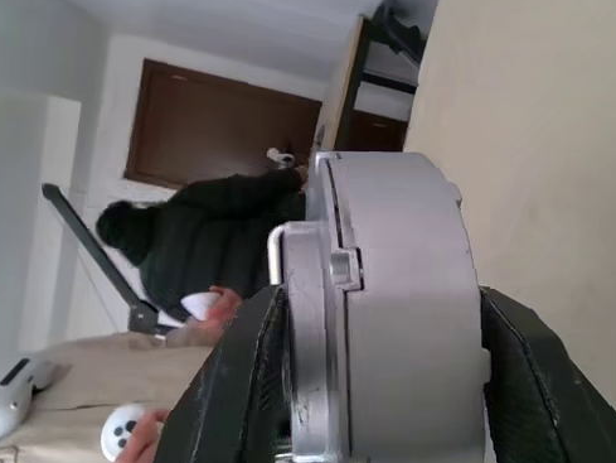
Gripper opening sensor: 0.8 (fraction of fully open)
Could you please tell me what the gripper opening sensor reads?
The gripper opening sensor reads 0.8 of fully open.
The spot at (286, 322) to the point seen at (316, 343), how far?
0.8 centimeters
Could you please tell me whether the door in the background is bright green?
No, the door is brown.
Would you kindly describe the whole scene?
The view is tilted sideways inside a room with pale walls and a brown door. A grey device with black parts fills the middle foreground, beside a plain beige surface on the right. On the left are a person in dark clothes, hands near white rounded objects, and a dark pole.
Straight-line distance, the spot at (183, 430) to the spot at (524, 370)?
5.0 centimeters
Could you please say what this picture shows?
It shows a tilted indoor view with a grey and black device in the foreground, a pale surface on the right, and a person in dark clothing in front of a brown door.
Checking: how far is the spot at (362, 361) from the spot at (421, 186)?
3.7 centimeters
